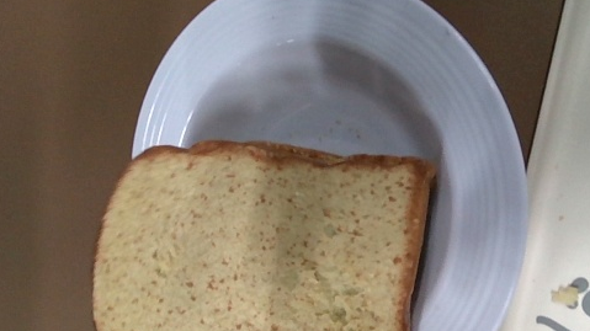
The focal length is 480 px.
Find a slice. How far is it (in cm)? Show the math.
Pixel: (271, 252)
Edge pixels: (95, 263), (409, 307)
Apparent span = √((409 − 95)² + (307 − 263)²) = 317 px
True span ≈ 13.7 cm
Distance = focal length × true span ÷ apparent span = 480 × 13.7 ÷ 317 = 20.7 cm
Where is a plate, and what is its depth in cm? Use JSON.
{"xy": [318, 58], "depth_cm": 23.4}
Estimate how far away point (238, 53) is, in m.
0.249
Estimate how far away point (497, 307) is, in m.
0.199
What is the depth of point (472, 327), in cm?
20.4
